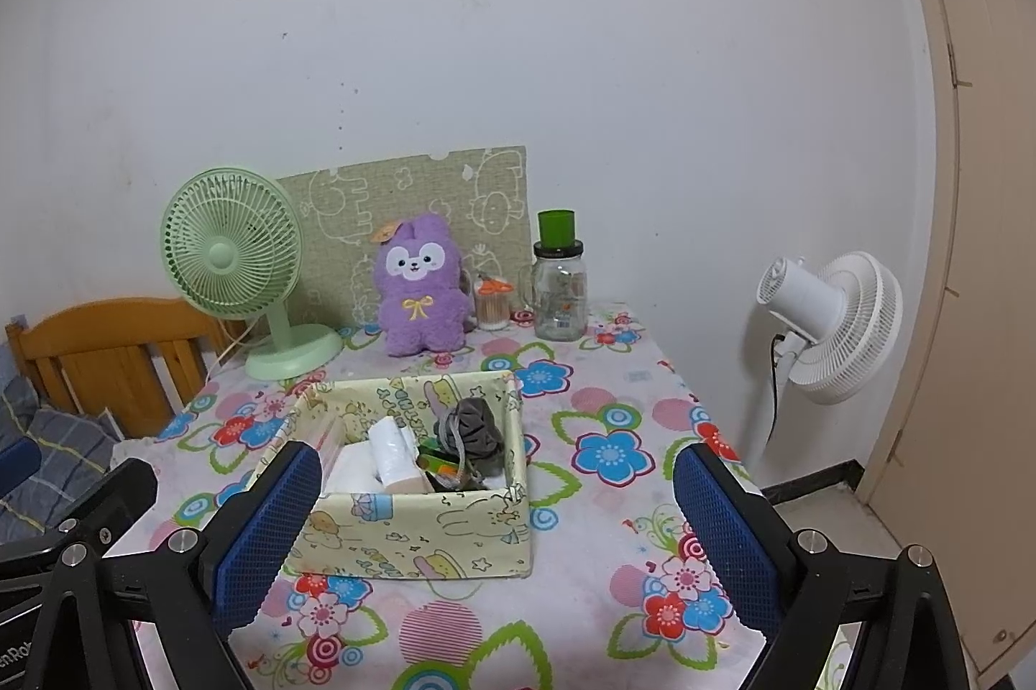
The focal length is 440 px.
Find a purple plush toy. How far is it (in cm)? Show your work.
Pixel: (425, 307)
Opposite edges: (379, 289), (459, 280)
Size in pixels = √((459 - 379)² + (289 - 280)²) = 81 px
True size ≈ 12.2 cm
Distance = focal length · true size / size in pixels = 440 · 12.2 / 81 = 66.3 cm
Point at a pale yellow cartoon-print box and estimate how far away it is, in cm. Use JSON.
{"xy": [454, 535], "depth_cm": 26.4}
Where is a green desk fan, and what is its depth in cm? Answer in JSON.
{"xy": [230, 230], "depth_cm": 48.2}
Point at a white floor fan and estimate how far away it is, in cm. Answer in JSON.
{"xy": [841, 314], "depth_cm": 58.6}
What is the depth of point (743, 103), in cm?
64.6
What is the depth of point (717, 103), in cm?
64.7
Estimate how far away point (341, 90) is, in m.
0.623
